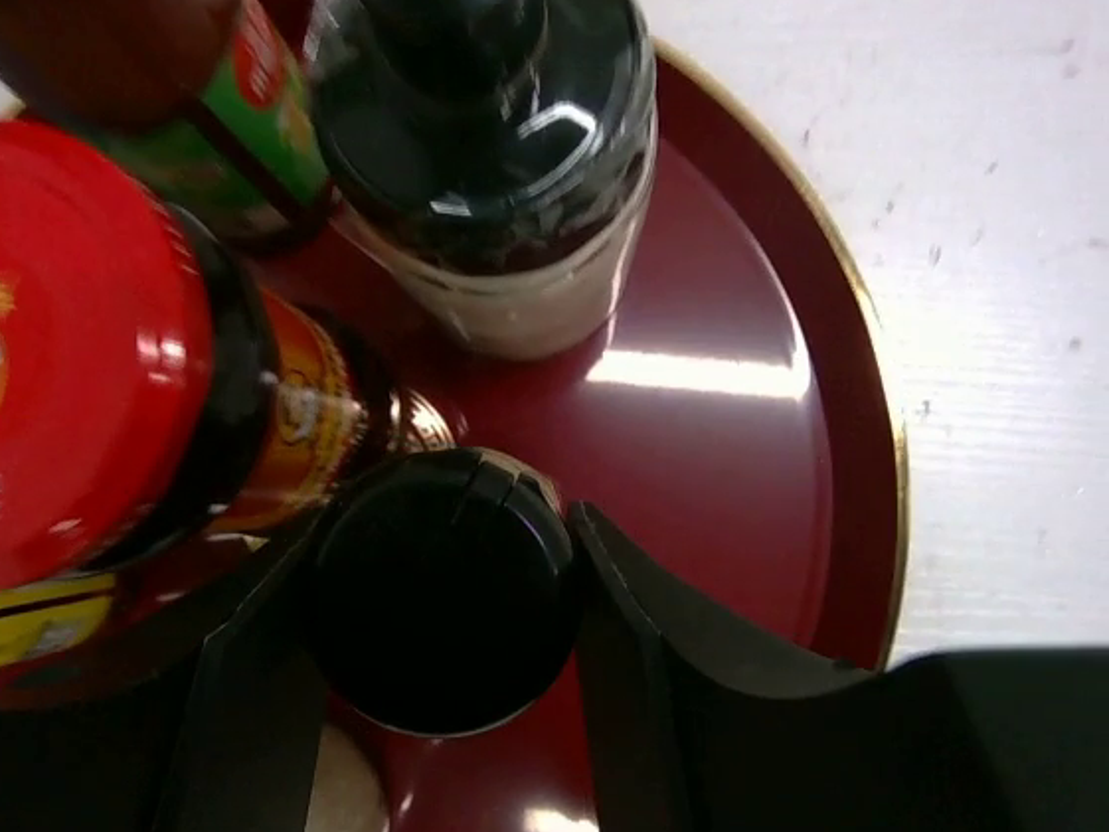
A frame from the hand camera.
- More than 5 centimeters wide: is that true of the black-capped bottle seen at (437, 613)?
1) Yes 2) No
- 2
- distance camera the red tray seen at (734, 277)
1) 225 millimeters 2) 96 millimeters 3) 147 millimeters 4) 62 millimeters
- 1
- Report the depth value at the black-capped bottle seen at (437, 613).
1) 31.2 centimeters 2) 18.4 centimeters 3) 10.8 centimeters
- 3
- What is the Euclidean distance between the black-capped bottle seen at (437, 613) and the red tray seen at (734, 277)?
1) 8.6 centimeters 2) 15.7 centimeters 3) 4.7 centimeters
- 2
